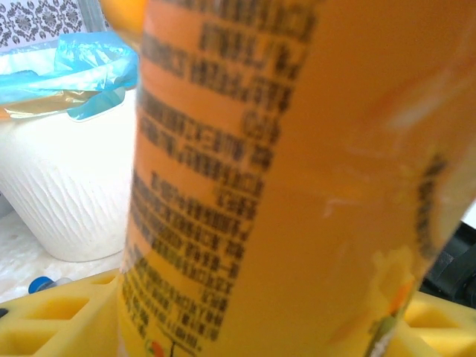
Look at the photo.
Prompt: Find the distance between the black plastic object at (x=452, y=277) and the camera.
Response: Around 28.7 centimetres.

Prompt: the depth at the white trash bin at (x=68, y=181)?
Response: 39.2 centimetres, roughly.

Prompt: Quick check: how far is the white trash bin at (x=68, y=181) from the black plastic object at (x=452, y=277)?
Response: About 46.2 centimetres apart.

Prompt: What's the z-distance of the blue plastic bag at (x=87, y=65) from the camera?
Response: About 41.4 centimetres from the camera.

